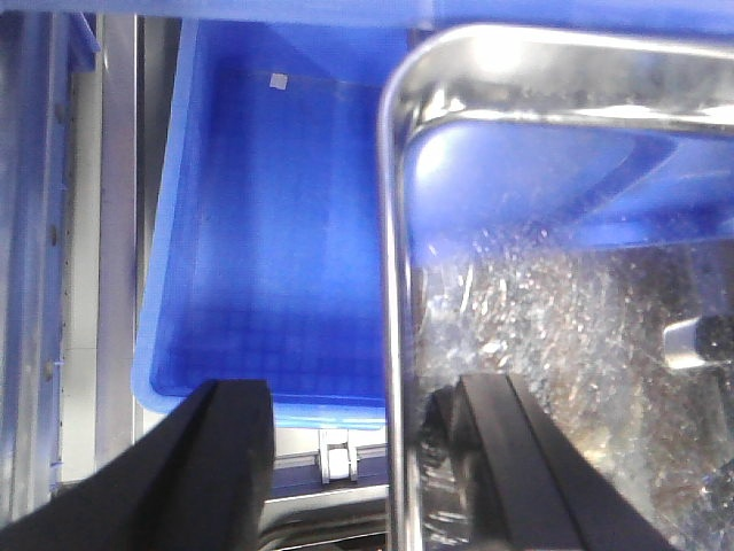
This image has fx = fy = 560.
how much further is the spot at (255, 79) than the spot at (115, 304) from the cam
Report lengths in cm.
Approximately 11.7cm

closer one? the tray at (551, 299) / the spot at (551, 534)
The spot at (551, 534)

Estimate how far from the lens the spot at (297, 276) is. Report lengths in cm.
Approximately 64.3cm

